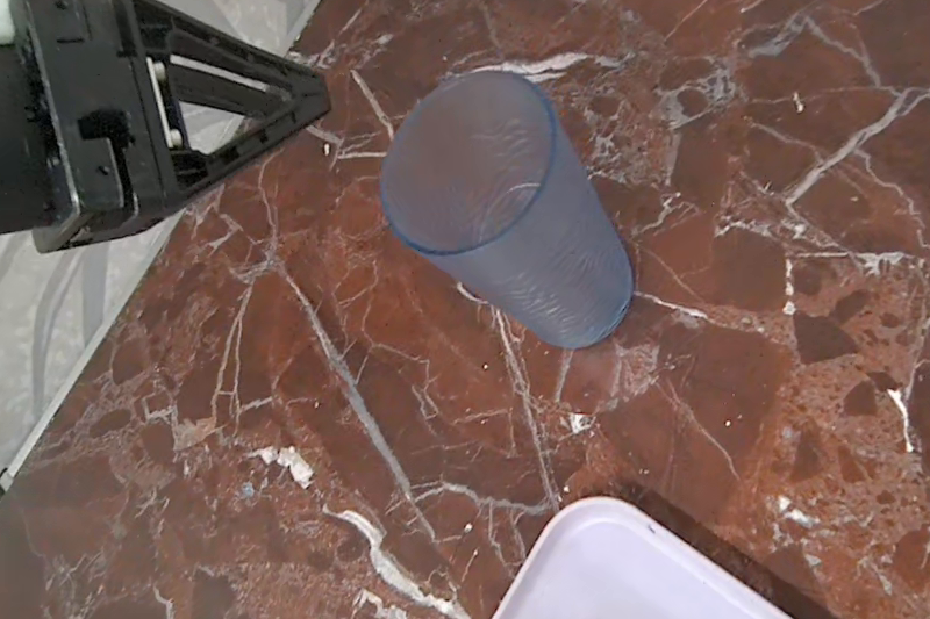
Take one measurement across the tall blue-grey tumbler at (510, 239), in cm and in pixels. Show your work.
Actual span ≈ 14.3 cm
Edges: (432, 93), (568, 348)
Span in pixels = sqrt((568 - 432)^2 + (348 - 93)^2) = 289 px
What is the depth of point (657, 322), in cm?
41.9
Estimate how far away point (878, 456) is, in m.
0.352
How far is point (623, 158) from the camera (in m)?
0.465
